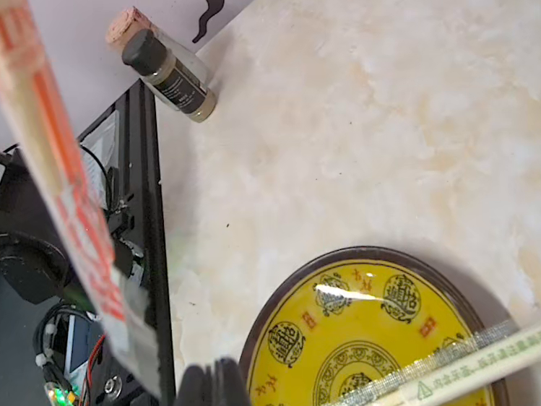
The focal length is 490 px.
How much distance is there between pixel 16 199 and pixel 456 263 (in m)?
0.296

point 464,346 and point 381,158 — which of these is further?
point 381,158

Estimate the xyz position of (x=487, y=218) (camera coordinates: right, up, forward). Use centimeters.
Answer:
(11.6, -0.5, 28.7)

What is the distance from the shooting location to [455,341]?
0.265m

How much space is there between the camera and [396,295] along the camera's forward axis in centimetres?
29.3

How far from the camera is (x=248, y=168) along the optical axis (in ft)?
1.422

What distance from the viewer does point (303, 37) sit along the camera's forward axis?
468mm

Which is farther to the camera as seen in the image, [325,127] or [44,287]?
[325,127]

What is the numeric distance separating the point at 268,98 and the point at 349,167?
13.4cm

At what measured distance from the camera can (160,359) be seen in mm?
392

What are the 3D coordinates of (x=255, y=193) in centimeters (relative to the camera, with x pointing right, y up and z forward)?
(-1.5, 1.0, 41.1)

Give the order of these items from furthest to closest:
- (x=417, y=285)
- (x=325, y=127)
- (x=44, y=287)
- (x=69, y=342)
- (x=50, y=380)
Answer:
(x=69, y=342) > (x=50, y=380) > (x=325, y=127) > (x=44, y=287) > (x=417, y=285)

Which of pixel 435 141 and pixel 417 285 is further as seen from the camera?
pixel 435 141

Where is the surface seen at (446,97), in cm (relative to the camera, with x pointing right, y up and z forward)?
(11.6, 6.8, 33.5)

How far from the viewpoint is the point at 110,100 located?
26.86 inches

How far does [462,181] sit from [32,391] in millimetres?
420

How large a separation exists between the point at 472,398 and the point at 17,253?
287 millimetres

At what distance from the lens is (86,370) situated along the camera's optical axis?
16.82 inches

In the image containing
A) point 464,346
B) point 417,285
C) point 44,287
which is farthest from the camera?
point 44,287

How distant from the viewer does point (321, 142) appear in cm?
39.0

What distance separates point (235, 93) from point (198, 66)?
0.191 ft

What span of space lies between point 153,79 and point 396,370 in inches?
12.76

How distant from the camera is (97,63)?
0.637 metres
